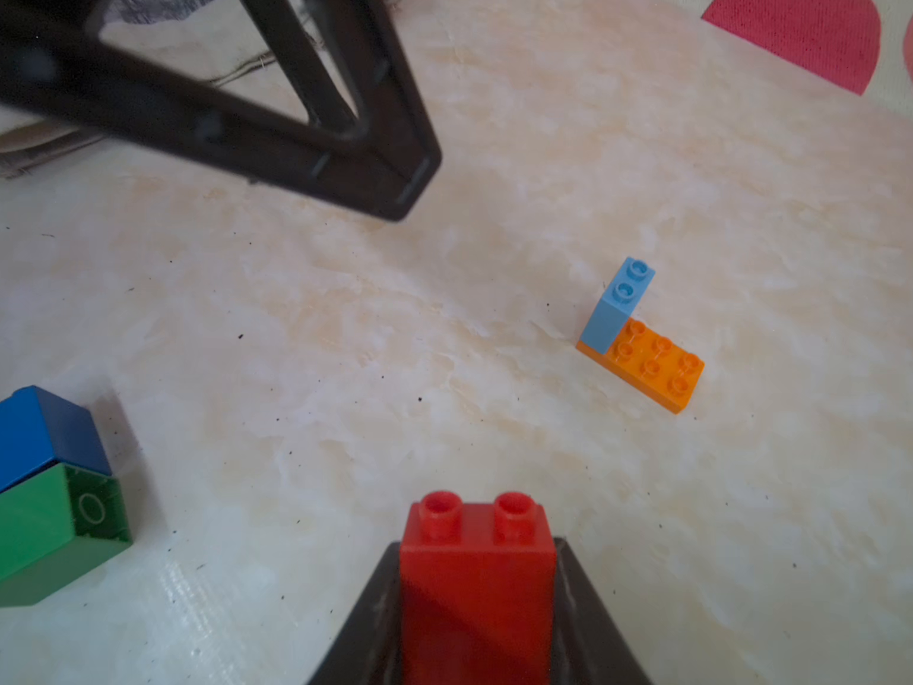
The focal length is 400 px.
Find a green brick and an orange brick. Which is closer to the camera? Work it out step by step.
Green brick: pixel (31, 539), depth: about 14.9 cm
Orange brick: pixel (644, 359), depth: about 22.3 cm
Depths: 14.9 < 22.3
Closer: green brick
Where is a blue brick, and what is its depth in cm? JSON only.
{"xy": [633, 280], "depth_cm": 20.0}
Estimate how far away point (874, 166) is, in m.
0.33
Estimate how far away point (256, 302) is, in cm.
24.0
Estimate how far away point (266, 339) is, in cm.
22.9
